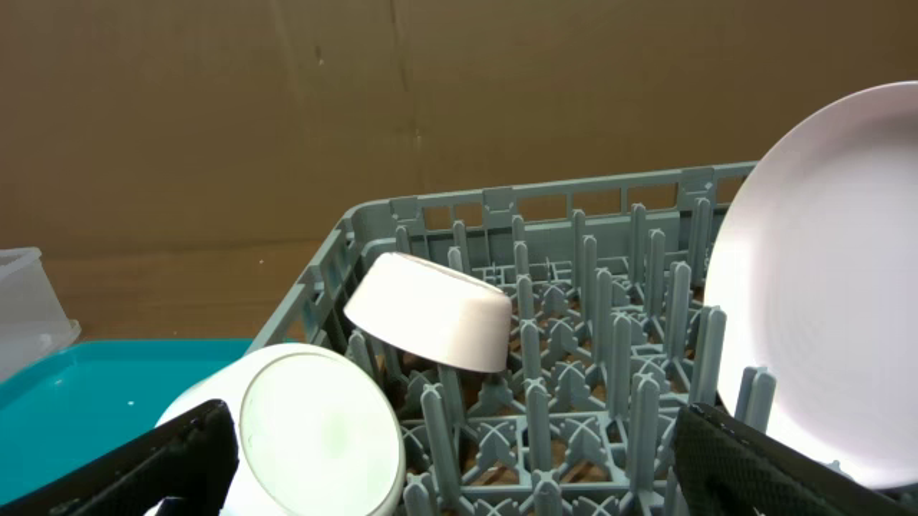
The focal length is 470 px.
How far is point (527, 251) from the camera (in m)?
0.43
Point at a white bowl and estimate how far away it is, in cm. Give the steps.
Pixel: (419, 306)
Opposite edges: (359, 287), (508, 336)
Span in pixels = √((508 - 359)² + (336 - 287)²) = 157 px
Physical span ≈ 10.1 cm
Distance from the camera = focal length · physical span / span in pixels = 470 · 10.1 / 157 = 30.2 cm
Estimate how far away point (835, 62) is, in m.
0.49
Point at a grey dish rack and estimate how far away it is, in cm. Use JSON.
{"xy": [540, 437], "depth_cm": 24.0}
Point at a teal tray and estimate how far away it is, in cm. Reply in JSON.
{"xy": [88, 399], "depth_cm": 41.3}
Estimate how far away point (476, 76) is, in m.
0.55
